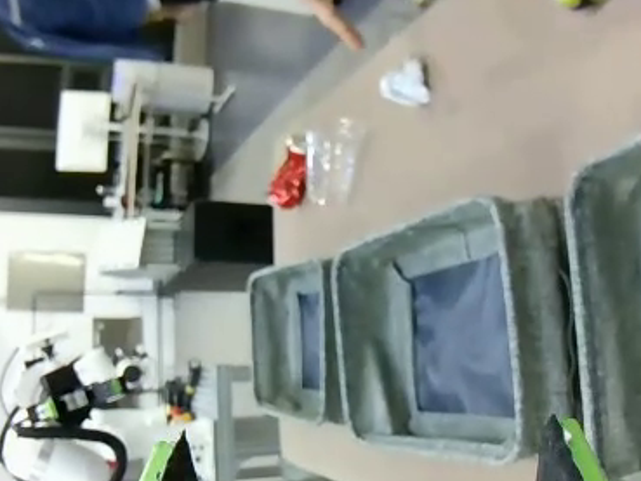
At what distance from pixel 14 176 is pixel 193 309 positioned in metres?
2.20

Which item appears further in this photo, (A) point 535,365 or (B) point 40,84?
(B) point 40,84

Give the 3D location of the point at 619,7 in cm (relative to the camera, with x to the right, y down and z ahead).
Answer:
(24.4, -19.5, 45.9)

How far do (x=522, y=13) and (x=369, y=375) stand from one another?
42.7cm

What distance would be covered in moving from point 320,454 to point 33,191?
5393 mm

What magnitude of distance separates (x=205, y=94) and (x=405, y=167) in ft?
14.52

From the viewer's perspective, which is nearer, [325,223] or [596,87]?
[596,87]

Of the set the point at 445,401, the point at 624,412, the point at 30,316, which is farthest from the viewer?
the point at 30,316

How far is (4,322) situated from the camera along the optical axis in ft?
16.98

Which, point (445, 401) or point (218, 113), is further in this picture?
point (218, 113)

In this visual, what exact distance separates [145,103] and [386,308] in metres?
4.35

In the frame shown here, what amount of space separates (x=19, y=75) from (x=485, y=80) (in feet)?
20.56

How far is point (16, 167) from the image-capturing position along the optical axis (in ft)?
18.24

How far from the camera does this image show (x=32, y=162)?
5629 millimetres

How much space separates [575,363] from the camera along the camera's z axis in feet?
1.56

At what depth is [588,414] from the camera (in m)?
0.38

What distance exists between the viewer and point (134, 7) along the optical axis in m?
2.12

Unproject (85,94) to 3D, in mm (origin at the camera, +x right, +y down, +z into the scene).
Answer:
(-1838, -1162, 4686)

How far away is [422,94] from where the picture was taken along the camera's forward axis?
0.73 m

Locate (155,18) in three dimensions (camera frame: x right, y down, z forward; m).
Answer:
(-0.622, -0.845, 2.252)

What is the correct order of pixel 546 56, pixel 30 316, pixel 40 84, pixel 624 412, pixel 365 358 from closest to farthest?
1. pixel 624 412
2. pixel 546 56
3. pixel 365 358
4. pixel 30 316
5. pixel 40 84

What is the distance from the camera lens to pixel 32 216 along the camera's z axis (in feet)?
17.94

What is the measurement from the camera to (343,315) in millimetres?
716
